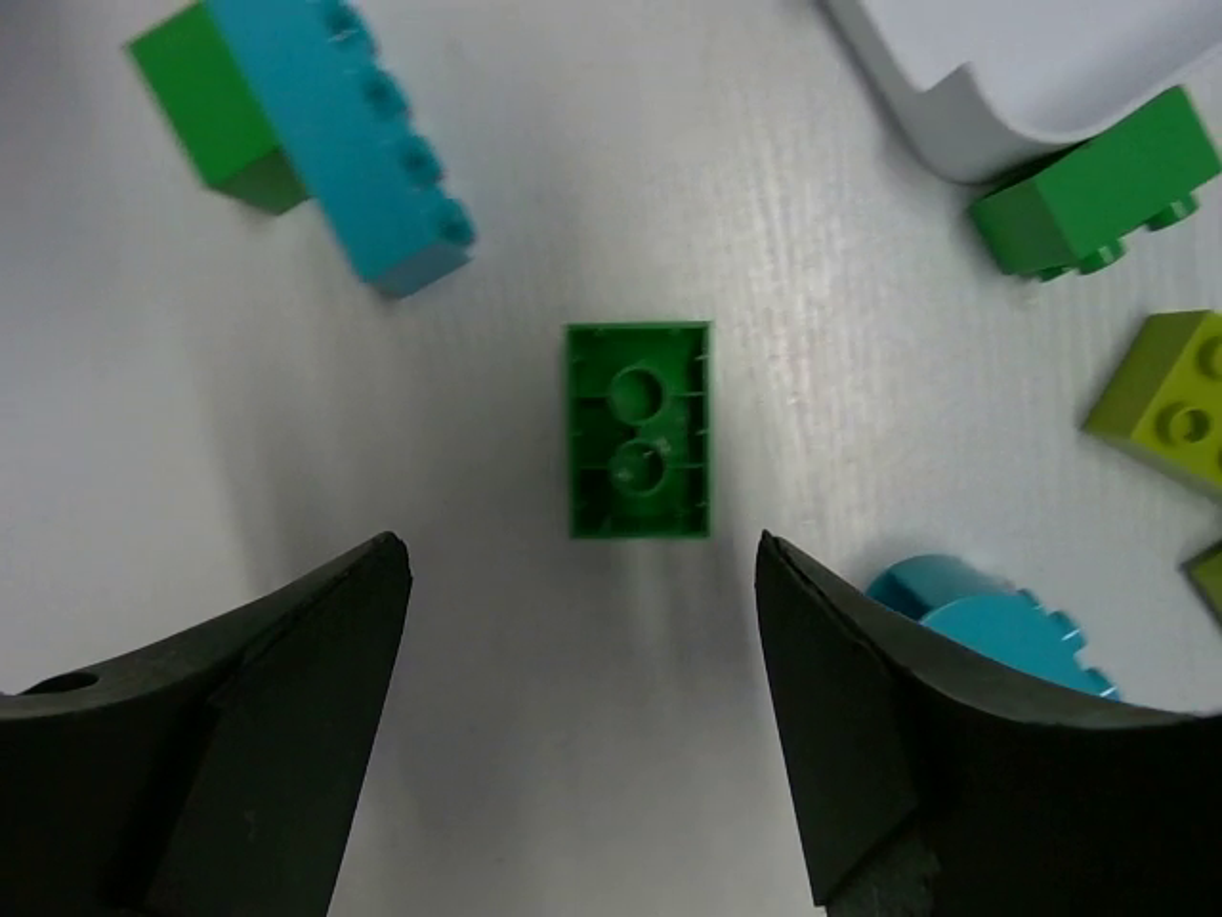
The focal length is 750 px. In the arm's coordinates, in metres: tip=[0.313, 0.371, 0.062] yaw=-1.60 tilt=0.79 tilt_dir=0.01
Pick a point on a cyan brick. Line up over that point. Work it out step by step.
Cyan brick: at (308, 56)
Going straight down, the gripper lands at: (586, 535)
Error right in the image ≈ -0.056 m
Error up in the image ≈ 0.097 m
Image right, in the arm's axes = (cos(yaw), sin(yaw)) = (cos(-1.60), sin(-1.60)) = (-0.029, -1.000)
Image up, in the arm's axes = (-sin(yaw), cos(yaw)) = (1.000, -0.029)
Move = error right · image right + error up · image up = -0.056 · (-0.029, -1.000) + 0.097 · (1.000, -0.029) = (0.099, 0.053) m
Goal = tip + move = (0.313, 0.371) + (0.099, 0.053) = (0.412, 0.424) m
Length of the move = √(0.099² + 0.053²) = 0.112 m
Lined up already (within 0.02 m)? 0.112 ≥ 0.02, so no
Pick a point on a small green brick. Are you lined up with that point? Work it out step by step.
Small green brick: at (1156, 411)
Going straight down, the gripper lands at: (586, 535)
Error right in the image ≈ 0.124 m
Error up in the image ≈ 0.029 m
Image right, in the arm's axes = (cos(yaw), sin(yaw)) = (cos(-1.60), sin(-1.60)) = (-0.029, -1.000)
Image up, in the arm's axes = (-sin(yaw), cos(yaw)) = (1.000, -0.029)
Move = error right · image right + error up · image up = 0.124 · (-0.029, -1.000) + 0.029 · (1.000, -0.029) = (0.025, -0.125) m
Goal = tip + move = (0.313, 0.371) + (0.025, -0.125) = (0.338, 0.246) m
Length of the move = √(0.025² + (-0.125)²) = 0.127 m
Lined up (within 0.02 m)? 0.127 ≥ 0.02, so no
